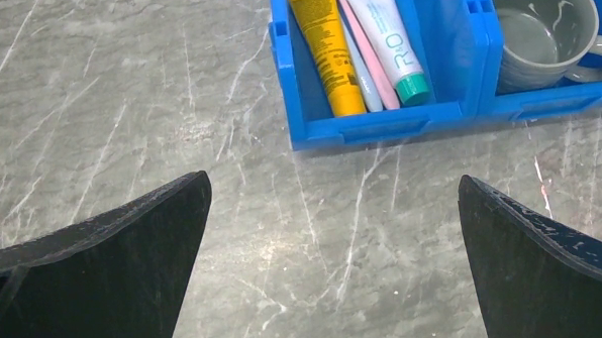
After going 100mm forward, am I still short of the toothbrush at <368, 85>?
yes

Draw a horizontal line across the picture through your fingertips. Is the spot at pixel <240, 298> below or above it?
below

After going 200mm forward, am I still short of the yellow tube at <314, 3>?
yes

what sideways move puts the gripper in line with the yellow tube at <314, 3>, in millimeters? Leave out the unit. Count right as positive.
-31

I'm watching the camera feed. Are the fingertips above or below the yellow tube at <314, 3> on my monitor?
below

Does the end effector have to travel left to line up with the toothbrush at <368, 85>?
no

